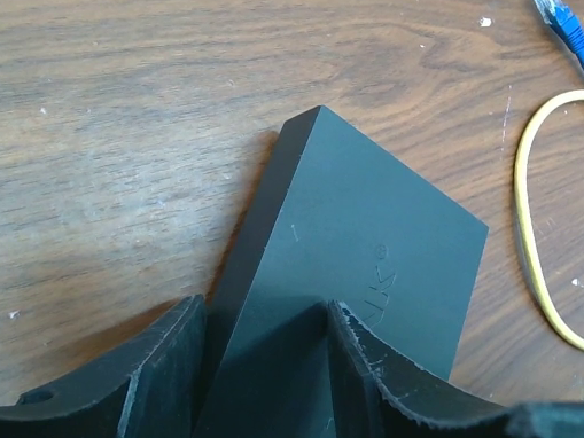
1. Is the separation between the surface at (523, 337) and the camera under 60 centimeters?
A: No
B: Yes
B
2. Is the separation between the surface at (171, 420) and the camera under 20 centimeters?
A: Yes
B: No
A
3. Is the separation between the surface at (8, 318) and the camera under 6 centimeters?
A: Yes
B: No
B
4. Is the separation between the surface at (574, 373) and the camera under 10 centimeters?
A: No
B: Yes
A
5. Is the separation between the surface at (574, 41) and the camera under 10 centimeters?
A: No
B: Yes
A
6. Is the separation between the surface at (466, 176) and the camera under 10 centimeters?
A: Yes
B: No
B
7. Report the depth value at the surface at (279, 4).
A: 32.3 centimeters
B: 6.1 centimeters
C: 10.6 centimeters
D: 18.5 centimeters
D
